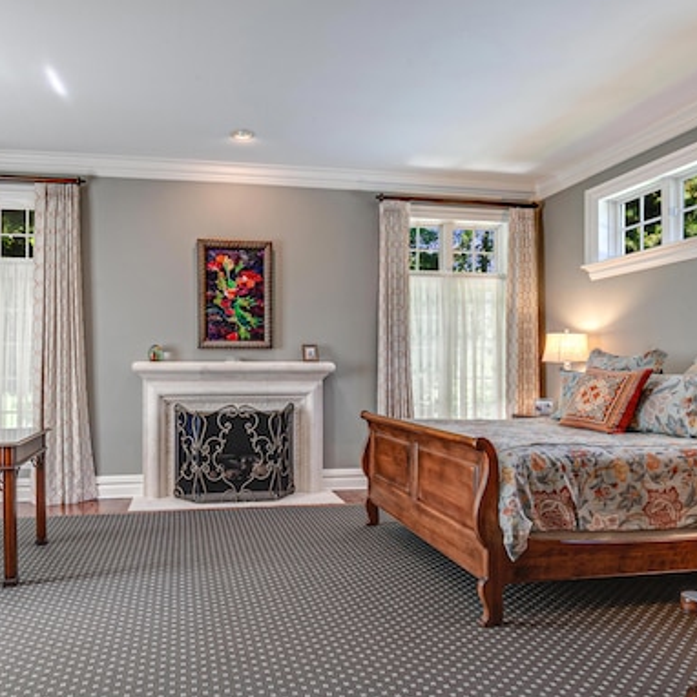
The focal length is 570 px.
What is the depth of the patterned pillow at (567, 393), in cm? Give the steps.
Opposite edges: (577, 370), (555, 418)
Physical size ≈ 35.9 cm
Apparent size = √((577 − 555)² + (418 − 370)²) = 53 px
Distance from the camera = focal length × physical size ÷ apparent size = 570 × 35.9 ÷ 53 = 386.1 cm
